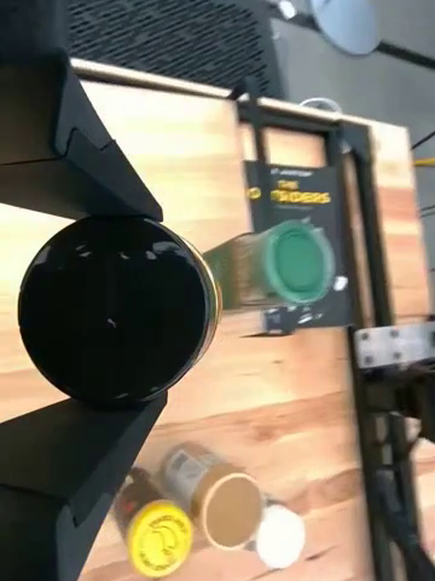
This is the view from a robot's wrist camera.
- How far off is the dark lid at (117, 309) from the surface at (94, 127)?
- 3.8 cm
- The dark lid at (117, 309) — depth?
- 8.6 cm
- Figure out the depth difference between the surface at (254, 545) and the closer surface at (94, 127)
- 27.7 cm
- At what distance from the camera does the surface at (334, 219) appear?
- 50.8 cm
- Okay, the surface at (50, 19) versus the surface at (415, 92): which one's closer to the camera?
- the surface at (50, 19)
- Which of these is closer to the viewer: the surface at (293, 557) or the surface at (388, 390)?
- the surface at (293, 557)
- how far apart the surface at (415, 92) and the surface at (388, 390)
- 188.7 cm
